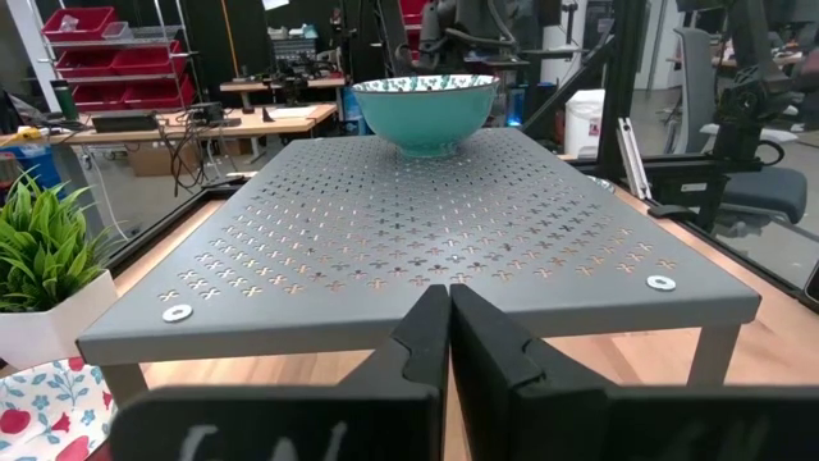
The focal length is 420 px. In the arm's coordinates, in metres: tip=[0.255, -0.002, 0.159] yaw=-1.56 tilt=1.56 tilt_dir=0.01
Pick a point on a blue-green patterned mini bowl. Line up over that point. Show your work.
Blue-green patterned mini bowl: at (425, 110)
Where the gripper would land: (451, 365)
Gap right in the picture ≈ -0.002 m
Gap up in the picture ≈ 0.225 m
Picture right, in the arm's axes = (cos(yaw), sin(yaw)) = (cos(-1.56), sin(-1.56)) = (0.011, -1.000)
Picture up, in the arm's axes = (-sin(yaw), cos(yaw)) = (1.000, 0.011)
Move = gap right × picture right + gap up × picture up = -0.002 × (0.011, -1.000) + 0.225 × (1.000, 0.011) = (0.225, 0.004) m
New position = tip + move = (0.255, -0.002) + (0.225, 0.004) = (0.480, 0.002) m
Length of the move = √(0.225² + 0.004²) = 0.225 m
Lined up already (within 0.02 m)? 0.225 ≥ 0.02, so no
